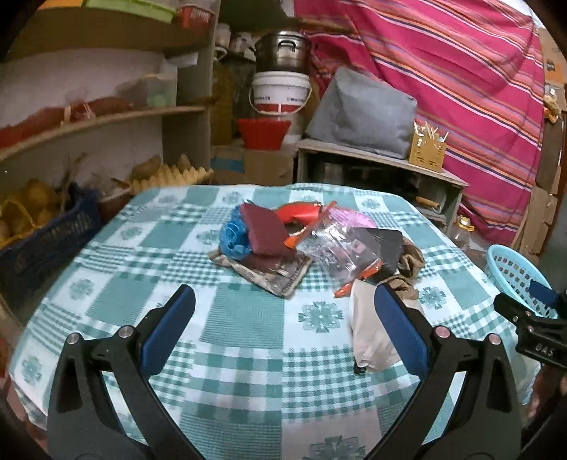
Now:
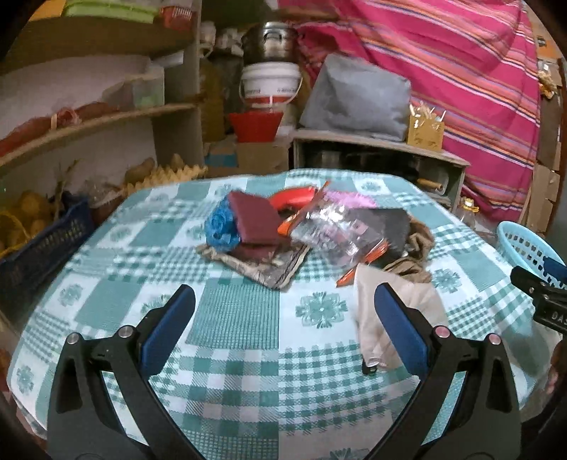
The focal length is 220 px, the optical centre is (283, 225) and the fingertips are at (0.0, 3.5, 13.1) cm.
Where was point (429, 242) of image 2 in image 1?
[419, 263]
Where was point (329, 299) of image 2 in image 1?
[328, 308]
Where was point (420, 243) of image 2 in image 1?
[411, 263]
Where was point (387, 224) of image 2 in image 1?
[382, 244]
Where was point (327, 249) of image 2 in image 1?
[328, 263]
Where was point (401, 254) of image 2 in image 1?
[393, 273]
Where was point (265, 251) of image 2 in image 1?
[272, 261]
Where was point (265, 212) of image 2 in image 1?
[274, 225]
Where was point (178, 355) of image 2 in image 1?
[193, 351]
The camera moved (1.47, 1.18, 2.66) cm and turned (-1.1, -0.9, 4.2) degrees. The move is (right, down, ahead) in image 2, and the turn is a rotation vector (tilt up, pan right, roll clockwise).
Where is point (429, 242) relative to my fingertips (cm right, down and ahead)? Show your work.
In image 1: (419, 263)
Lens distortion: too large to triangulate
Estimated depth ≈ 21.2 cm
Right of the camera ≈ 16.9 cm
Down from the camera ≈ 2.0 cm
Offset = (right, down, depth) - fingertips = (16.9, 2.0, 21.2) - (0.0, 3.5, 13.1) = (16.9, -1.5, 8.1) cm
Between the fingers? no
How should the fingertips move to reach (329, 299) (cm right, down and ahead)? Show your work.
In image 1: (328, 308)
Lens distortion: small
Corrected for the turn = (328, 308) rotated by (1.1, 0.9, -4.2) degrees = (337, 300)
Parallax in x = 337 - 329 = 8 px, too small to triangulate
Estimated depth ≈ 20.3 cm
Right of the camera ≈ 4.5 cm
Down from the camera ≈ 7.3 cm
Offset = (right, down, depth) - fingertips = (4.5, 7.3, 20.3) - (0.0, 3.5, 13.1) = (4.5, 3.8, 7.2) cm
Between the fingers? no
